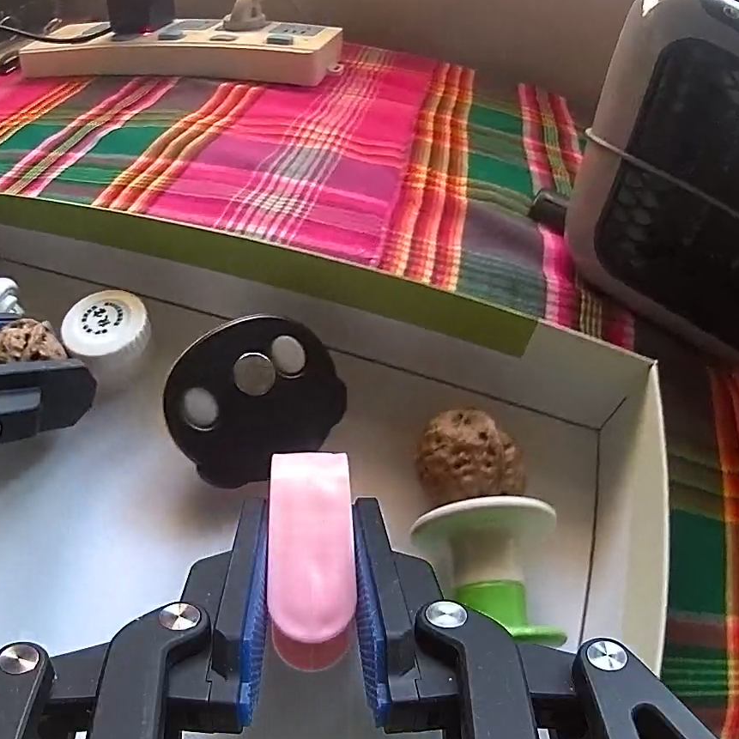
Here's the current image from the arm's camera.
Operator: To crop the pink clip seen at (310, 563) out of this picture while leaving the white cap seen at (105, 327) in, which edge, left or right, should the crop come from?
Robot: Right
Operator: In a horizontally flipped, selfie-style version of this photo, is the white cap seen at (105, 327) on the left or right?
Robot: Right
